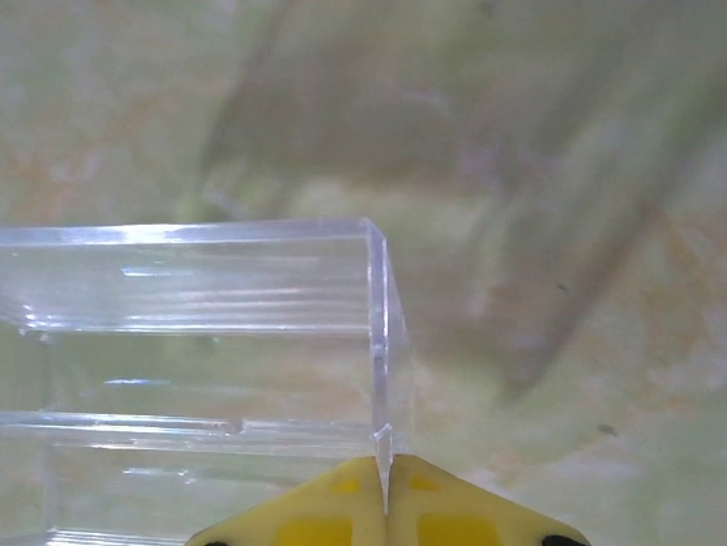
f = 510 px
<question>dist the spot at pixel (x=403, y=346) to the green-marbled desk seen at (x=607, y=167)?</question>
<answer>Straight line: 76 millimetres.</answer>
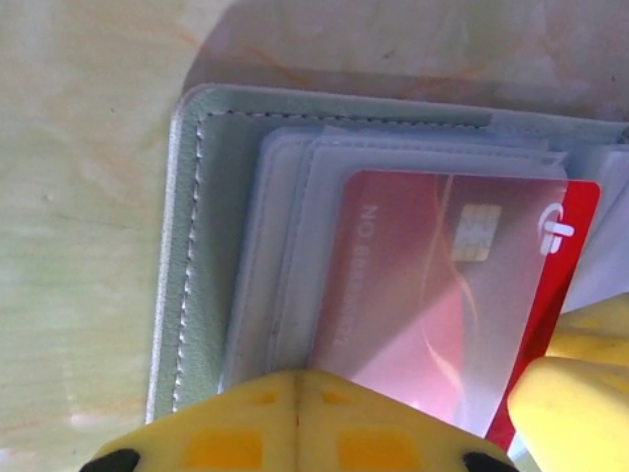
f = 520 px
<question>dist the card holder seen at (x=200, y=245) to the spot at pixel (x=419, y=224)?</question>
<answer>Straight line: 39 millimetres.</answer>
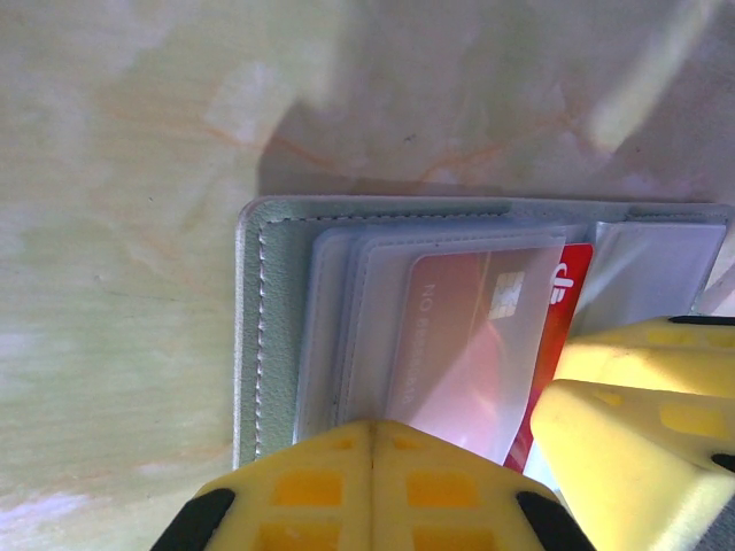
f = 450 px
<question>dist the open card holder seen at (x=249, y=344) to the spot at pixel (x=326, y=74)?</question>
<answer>Straight line: 47 millimetres.</answer>
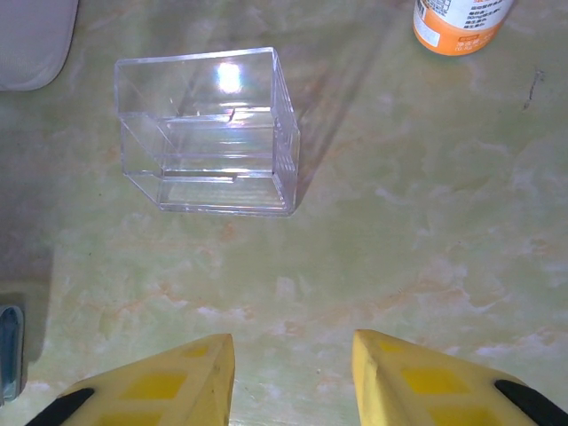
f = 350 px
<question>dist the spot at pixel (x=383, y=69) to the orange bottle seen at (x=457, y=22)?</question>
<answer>Straight line: 53 millimetres.</answer>
